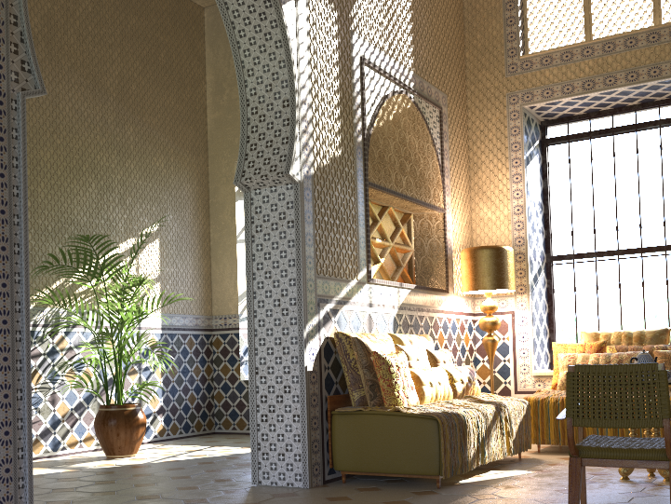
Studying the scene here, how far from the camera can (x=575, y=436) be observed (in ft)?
34.2

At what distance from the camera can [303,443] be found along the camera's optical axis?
8129mm

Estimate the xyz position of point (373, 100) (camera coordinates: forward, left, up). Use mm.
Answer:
(10227, -456, 1821)

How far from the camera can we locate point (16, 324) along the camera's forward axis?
527cm

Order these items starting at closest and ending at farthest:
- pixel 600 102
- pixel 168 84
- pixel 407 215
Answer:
pixel 407 215, pixel 600 102, pixel 168 84

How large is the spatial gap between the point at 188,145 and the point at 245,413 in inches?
195

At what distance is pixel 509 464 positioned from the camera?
962cm

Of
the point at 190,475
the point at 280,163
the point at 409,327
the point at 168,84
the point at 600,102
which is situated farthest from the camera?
the point at 168,84

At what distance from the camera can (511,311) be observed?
40.6ft

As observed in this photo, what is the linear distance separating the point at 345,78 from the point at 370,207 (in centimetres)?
167

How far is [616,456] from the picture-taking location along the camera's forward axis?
549cm

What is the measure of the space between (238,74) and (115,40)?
18.7 ft

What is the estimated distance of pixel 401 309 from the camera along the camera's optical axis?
10.4 metres

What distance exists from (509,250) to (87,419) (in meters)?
6.73

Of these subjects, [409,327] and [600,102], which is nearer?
[409,327]

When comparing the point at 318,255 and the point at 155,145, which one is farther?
the point at 155,145

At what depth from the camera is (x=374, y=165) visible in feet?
33.0

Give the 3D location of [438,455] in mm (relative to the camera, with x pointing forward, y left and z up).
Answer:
(7840, -998, -1953)

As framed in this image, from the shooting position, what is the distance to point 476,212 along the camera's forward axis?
505 inches

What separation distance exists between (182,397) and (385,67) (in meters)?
6.87

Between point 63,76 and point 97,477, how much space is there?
6352 mm

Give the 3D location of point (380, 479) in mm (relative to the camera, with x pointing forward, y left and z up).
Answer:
(8632, -480, -2419)
